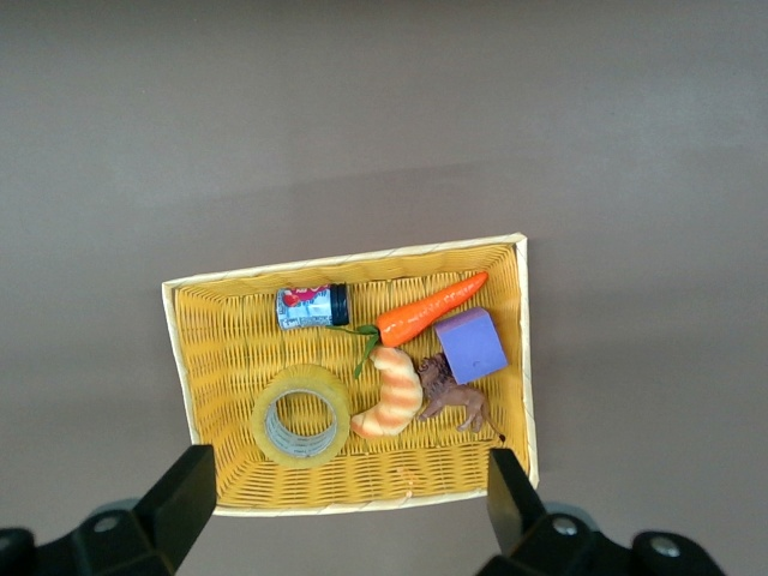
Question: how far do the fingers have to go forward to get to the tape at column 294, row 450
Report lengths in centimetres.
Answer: 36.2 cm

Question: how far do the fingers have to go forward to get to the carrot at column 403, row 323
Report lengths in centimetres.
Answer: 36.0 cm

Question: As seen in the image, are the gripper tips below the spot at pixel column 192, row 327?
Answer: Yes

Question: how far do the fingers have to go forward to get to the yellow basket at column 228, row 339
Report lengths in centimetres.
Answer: 39.4 cm

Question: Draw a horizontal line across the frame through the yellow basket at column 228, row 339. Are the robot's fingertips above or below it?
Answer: Below

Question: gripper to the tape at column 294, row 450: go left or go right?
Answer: Left

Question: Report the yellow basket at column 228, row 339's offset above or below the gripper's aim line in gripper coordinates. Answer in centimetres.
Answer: Down 4.5 cm

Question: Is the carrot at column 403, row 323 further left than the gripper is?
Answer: No

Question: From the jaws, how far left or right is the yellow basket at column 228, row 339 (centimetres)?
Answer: Left 17.6 cm

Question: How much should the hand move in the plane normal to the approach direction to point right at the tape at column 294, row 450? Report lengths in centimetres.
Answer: Left 9.4 cm, down 17.1 cm

